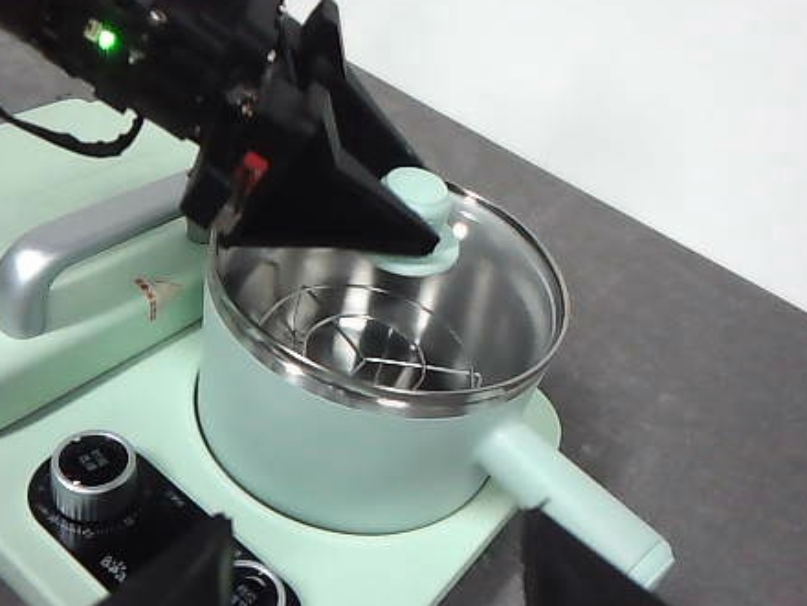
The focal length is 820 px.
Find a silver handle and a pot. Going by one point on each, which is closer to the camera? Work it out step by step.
Silver handle: pixel (81, 234), depth: about 35.6 cm
Pot: pixel (404, 430), depth: about 32.0 cm
Comparison: 32.0 < 35.6
Closer: pot
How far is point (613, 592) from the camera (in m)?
0.095
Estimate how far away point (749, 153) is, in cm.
65.4
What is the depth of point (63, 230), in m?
0.355
